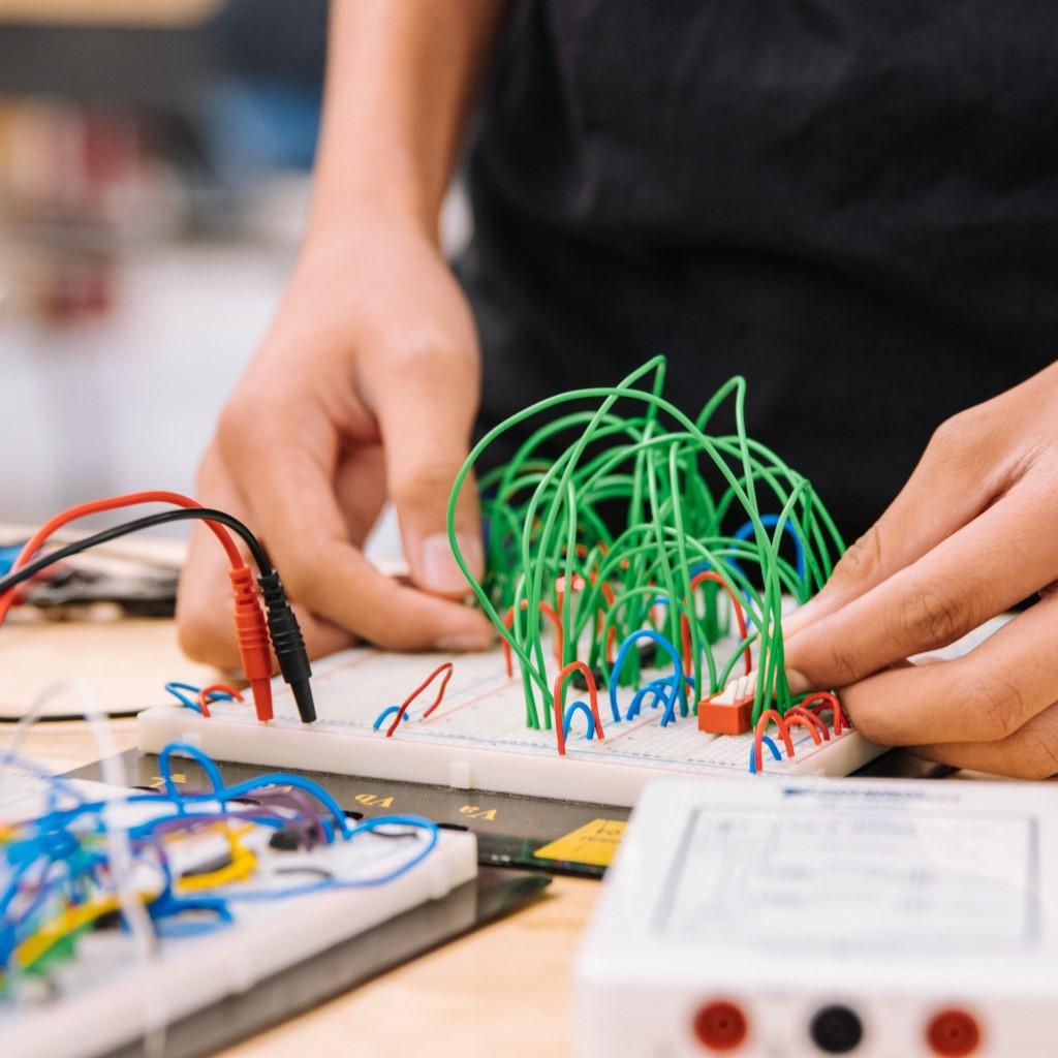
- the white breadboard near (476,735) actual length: 16 centimeters.
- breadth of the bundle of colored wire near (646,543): 9 centimeters.
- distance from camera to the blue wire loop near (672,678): 52 centimeters.
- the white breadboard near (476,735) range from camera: 50 centimeters.
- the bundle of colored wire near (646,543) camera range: 56 centimeters.
